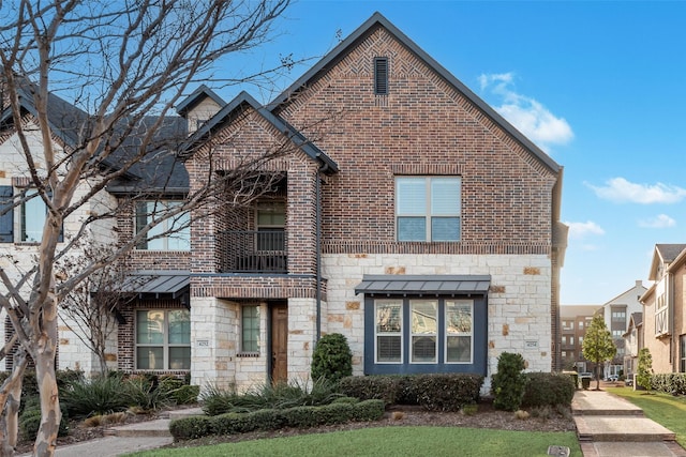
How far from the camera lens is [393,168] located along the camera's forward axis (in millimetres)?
17375

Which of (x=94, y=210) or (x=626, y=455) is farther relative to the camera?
(x=94, y=210)

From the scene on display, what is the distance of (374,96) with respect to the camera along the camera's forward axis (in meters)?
17.6

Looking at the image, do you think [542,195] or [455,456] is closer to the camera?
[455,456]

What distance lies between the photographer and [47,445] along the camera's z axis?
6.00 m

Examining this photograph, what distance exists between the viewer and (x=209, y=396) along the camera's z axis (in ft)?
44.7

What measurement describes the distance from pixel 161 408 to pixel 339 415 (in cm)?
520

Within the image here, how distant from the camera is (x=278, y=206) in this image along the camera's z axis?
18.5m

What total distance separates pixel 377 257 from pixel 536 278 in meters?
3.98

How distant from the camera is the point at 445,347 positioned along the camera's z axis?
16.8 m

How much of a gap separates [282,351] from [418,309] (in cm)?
370

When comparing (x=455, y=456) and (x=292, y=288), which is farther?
(x=292, y=288)

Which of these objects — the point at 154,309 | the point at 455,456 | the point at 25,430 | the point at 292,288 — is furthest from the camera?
the point at 154,309

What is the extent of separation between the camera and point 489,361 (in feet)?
55.2

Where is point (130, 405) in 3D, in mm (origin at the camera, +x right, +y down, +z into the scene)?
(-4707, 3913, 15102)

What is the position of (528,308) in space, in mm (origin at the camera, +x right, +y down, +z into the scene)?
(4623, 1998, 16969)

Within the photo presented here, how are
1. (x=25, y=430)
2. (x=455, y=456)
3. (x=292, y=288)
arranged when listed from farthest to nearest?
1. (x=292, y=288)
2. (x=25, y=430)
3. (x=455, y=456)

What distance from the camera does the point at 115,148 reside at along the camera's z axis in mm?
6309

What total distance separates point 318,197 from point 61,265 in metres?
6.92

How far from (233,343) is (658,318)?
26757 millimetres

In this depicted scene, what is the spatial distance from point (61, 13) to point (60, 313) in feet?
45.2

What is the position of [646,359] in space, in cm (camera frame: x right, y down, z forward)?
(1360, 585, 3055)

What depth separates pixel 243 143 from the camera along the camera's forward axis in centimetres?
1658
